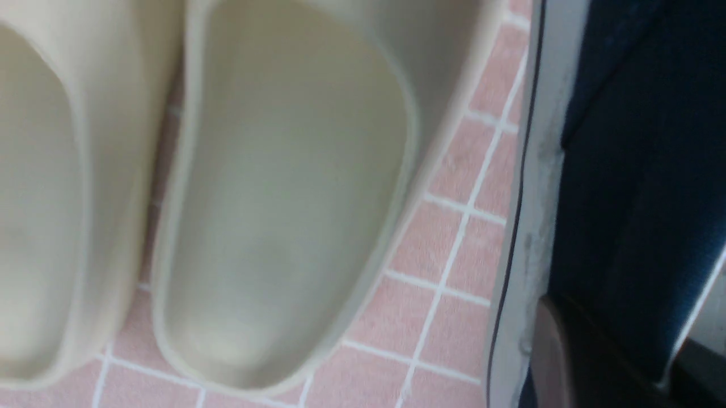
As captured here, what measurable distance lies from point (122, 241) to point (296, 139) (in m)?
0.08

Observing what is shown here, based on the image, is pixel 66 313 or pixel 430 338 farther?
pixel 430 338

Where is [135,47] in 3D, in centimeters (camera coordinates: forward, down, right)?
(17.3, -5.4, -7.6)

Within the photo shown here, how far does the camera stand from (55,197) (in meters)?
0.21

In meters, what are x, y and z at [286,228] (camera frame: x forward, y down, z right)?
(0.225, 0.009, -0.034)

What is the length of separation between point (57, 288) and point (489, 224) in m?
0.20

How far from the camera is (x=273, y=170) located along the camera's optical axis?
0.709 feet

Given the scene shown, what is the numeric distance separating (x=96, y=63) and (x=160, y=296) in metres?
0.10

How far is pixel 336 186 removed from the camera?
8.72 inches

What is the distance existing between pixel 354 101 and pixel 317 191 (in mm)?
41

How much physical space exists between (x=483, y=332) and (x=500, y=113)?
111 millimetres

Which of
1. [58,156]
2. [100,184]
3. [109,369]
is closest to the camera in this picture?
[100,184]

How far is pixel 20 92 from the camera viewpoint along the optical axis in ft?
0.67

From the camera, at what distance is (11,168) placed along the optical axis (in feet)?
0.69

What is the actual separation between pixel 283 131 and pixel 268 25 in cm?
4.1

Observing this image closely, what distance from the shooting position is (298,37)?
20.0 centimetres

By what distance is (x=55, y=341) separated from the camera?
229 mm

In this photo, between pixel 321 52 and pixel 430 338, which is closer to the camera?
pixel 321 52

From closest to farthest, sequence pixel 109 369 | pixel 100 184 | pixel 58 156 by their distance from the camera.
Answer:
pixel 100 184 < pixel 58 156 < pixel 109 369

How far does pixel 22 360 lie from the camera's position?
231 mm

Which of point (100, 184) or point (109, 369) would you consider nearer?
point (100, 184)

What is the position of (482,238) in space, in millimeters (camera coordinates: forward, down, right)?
(249, 14, 58)

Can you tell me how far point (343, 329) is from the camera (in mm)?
218
